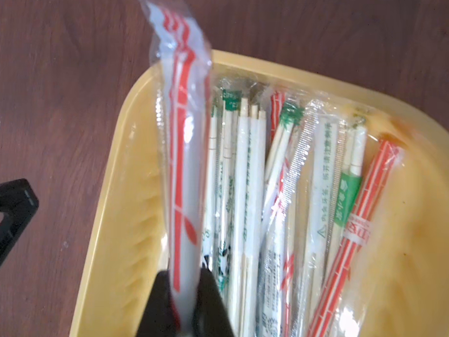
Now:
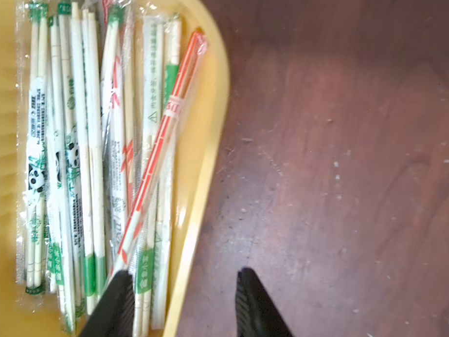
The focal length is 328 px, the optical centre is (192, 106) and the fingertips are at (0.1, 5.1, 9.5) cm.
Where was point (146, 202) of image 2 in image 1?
out of view
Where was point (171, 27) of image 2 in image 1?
[356, 132]
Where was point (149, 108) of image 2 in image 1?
[318, 220]
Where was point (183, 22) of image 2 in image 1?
[369, 126]
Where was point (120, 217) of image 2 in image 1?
out of view
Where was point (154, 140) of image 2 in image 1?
[322, 261]
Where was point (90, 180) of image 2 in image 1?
[241, 293]
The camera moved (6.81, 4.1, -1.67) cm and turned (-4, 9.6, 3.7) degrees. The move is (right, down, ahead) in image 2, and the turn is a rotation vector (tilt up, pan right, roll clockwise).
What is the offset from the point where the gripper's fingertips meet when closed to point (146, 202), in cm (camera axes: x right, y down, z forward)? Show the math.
Same point in image 1: out of view, so can't triangulate
Depth by eye ≈ 21.2 cm
Right of the camera ≈ -3.0 cm
Down from the camera ≈ 5.8 cm
Offset = (right, down, depth) − fingertips = (-3.0, 5.8, 21.2) − (0.1, 5.1, 9.5) = (-3.1, 0.7, 11.7) cm
If I closed now, would that point be between the fingertips? no
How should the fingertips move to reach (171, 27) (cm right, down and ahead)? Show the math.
Same point in image 1: (356, 132)
Lens distortion: small
Without the rotation = (356, 132) rotated by (4, -9.6, -3.7) degrees = (292, 100)
Parallax in x = 292 − 171 = 121 px
Pixels from centre = 292 − 192 = 100 px
Depth = (focal length × move right − pixels from centre × move ahead) / parallax = (328 × 6.81 − 100 × (-1.67)) / 121 = (2233.68 − (-167)) / 121 = 2400.68 / 121 = 19.8 cm
Right of the camera ≈ -1.2 cm
Down from the camera ≈ -4.5 cm
Offset = (right, down, depth) − fingertips = (-1.2, -4.5, 19.8) − (0.1, 5.1, 9.5) = (-1.3, -9.6, 10.3) cm
If I closed now, would that point be between the fingertips? no
